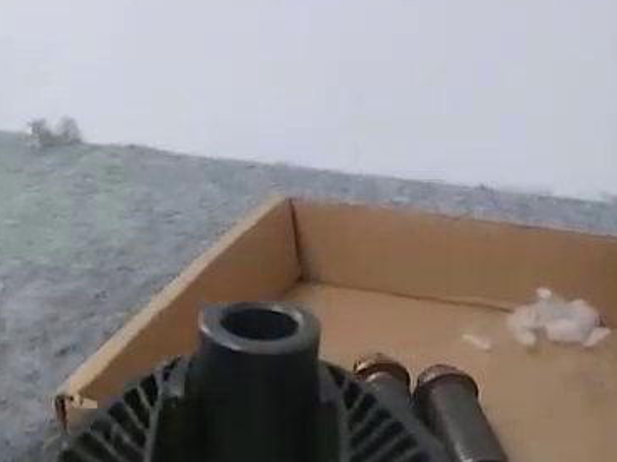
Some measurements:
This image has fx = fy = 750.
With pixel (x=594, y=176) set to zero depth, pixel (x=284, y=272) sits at -3 inches.
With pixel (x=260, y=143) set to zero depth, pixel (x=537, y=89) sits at -3 inches.
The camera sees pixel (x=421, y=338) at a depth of 11 inches.
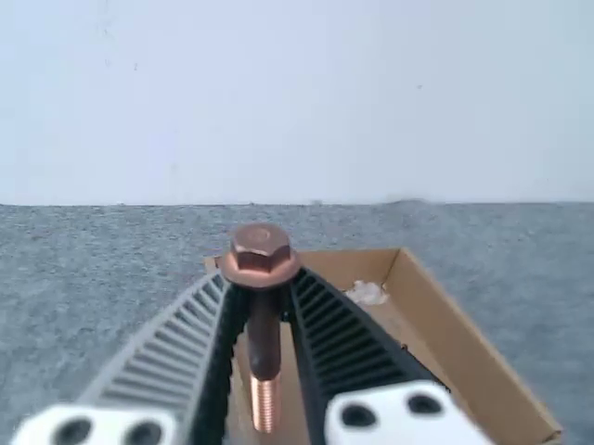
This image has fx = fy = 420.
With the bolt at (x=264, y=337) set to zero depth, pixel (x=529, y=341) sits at 6 inches.
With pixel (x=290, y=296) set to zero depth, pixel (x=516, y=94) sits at 11 inches.
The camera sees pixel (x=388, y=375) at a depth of 3 inches.
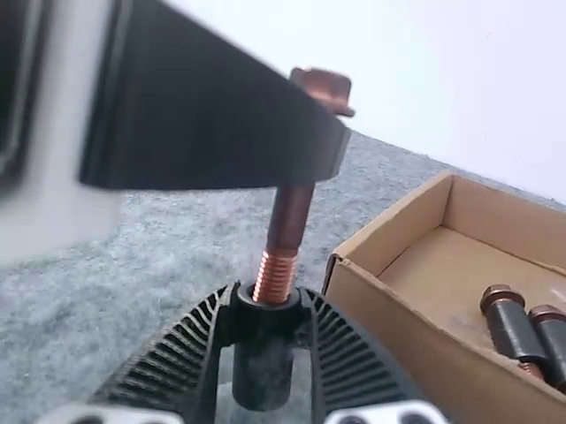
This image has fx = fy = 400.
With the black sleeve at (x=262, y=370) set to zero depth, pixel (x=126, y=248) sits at 4 inches.
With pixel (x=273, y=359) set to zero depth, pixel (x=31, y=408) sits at 1 inch.
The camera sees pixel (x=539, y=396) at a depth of 5 inches.
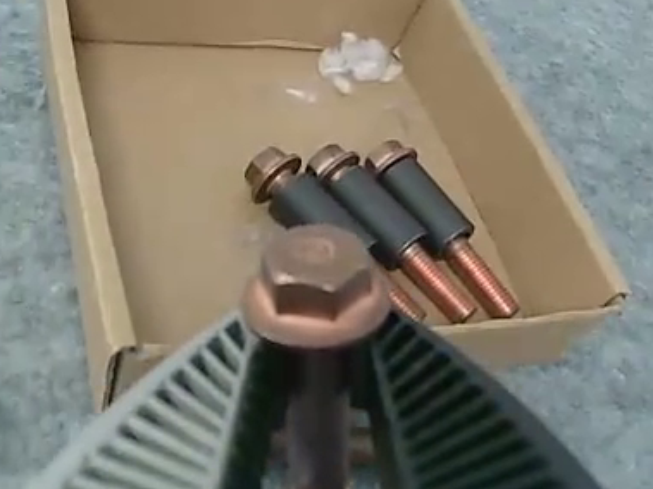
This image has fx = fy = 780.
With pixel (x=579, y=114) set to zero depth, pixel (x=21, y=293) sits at -4 inches.
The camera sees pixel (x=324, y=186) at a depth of 9 inches.
